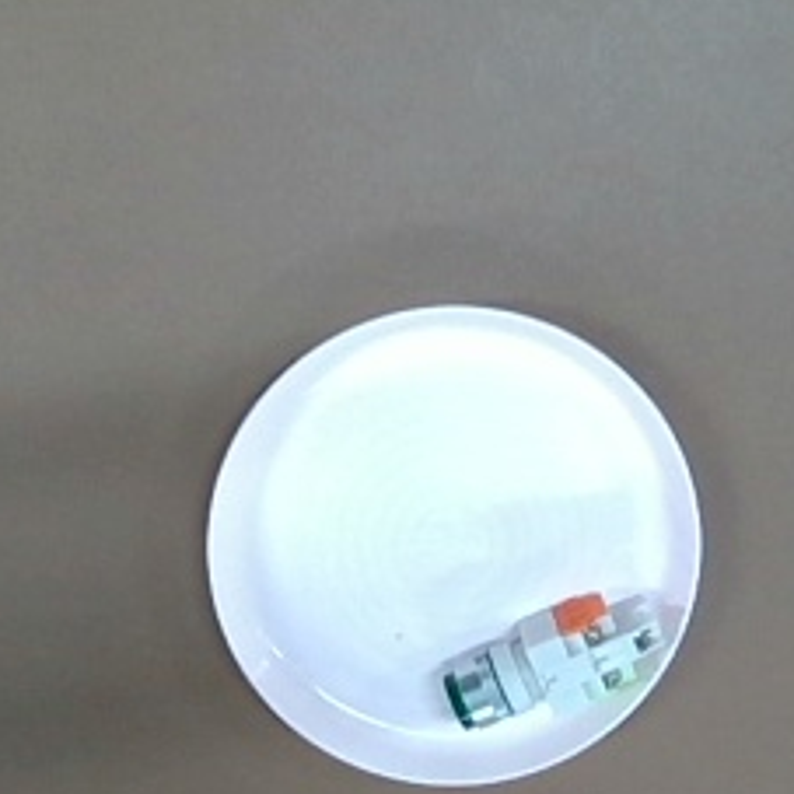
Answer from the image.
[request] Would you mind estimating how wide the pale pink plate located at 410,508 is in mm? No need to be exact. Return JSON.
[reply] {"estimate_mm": 187}
